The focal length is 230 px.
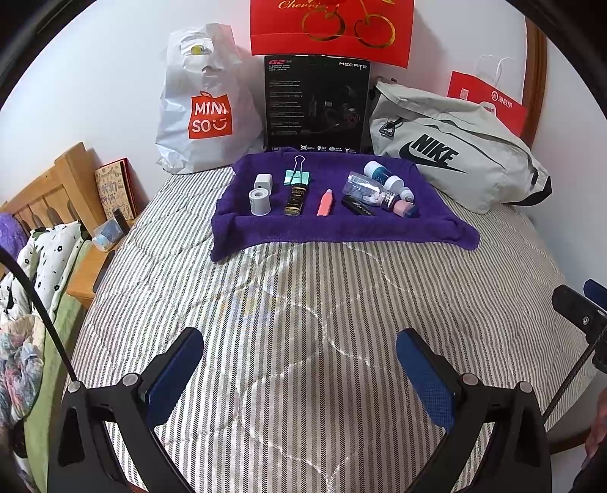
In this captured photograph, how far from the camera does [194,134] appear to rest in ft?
1.184

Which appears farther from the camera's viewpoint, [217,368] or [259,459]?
[217,368]

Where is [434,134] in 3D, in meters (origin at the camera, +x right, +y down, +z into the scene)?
(0.264, -0.253, 0.351)

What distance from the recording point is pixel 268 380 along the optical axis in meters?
0.189

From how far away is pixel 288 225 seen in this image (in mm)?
282

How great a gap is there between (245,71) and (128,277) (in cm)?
42.5

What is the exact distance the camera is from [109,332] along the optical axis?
20.7 cm

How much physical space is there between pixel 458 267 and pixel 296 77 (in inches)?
17.43

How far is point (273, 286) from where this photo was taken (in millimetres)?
258

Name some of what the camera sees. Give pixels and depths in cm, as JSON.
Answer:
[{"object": "striped bedspread", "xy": [304, 303], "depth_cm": 24.3}]

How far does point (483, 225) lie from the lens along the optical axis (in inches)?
13.45

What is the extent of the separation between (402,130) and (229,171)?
1.223 ft

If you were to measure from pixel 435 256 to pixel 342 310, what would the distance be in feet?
0.543

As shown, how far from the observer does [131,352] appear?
196 mm

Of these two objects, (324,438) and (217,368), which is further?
(217,368)

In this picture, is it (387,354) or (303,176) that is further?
(303,176)

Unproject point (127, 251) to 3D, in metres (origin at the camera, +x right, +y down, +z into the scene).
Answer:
(-0.276, -0.019, 0.297)

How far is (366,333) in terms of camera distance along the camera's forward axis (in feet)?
0.715
